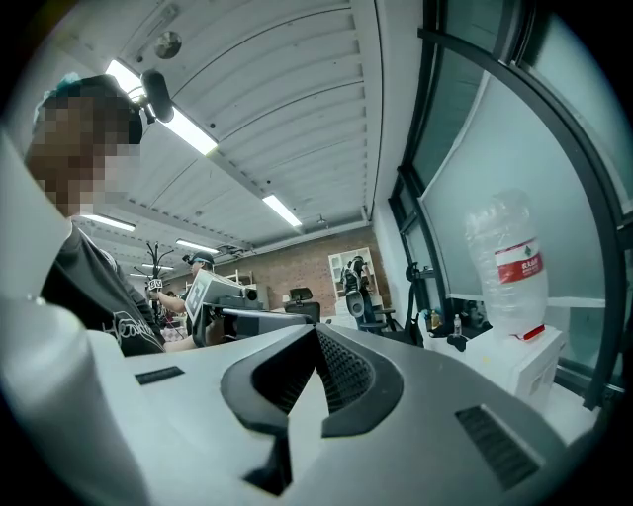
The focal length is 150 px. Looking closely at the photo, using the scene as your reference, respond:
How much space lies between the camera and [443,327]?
4.110ft

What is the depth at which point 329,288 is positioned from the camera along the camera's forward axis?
3733 mm

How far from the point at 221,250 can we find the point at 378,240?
4.274 meters

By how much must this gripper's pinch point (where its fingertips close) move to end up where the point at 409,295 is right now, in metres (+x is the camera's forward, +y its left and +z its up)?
(1.004, -0.780, -0.308)

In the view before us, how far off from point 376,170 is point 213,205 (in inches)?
109.92

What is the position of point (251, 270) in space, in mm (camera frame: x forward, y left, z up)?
(4378, 2002, -570)

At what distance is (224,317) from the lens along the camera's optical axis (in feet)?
0.502

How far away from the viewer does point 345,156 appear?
6.489 feet

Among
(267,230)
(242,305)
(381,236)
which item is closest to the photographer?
(242,305)

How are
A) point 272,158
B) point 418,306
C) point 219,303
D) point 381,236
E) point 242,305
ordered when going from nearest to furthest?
point 219,303, point 242,305, point 272,158, point 418,306, point 381,236

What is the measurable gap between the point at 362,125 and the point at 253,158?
57.32 inches

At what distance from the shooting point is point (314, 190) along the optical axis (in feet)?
8.630

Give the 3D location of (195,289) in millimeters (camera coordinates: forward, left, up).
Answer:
(177, 174, -53)

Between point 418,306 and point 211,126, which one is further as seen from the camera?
point 418,306

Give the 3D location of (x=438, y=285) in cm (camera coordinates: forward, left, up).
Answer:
(149.5, -146.1, -40.2)

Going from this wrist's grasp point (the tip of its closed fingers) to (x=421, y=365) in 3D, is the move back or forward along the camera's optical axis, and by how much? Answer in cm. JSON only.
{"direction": "back", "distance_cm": 5.6}

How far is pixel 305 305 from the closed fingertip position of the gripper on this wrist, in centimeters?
191.8

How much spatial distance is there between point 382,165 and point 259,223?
8.914 feet

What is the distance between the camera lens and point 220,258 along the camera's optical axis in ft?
14.195

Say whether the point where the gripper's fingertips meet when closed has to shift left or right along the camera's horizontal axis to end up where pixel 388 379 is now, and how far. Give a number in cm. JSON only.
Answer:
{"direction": "right", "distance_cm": 3.6}

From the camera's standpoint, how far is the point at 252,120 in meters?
1.208

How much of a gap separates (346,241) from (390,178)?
1961 mm

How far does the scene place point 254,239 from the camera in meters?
4.064

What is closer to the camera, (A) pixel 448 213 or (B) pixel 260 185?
(A) pixel 448 213

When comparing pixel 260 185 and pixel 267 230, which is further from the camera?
pixel 267 230

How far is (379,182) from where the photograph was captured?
2278 millimetres

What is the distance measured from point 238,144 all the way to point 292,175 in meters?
0.912
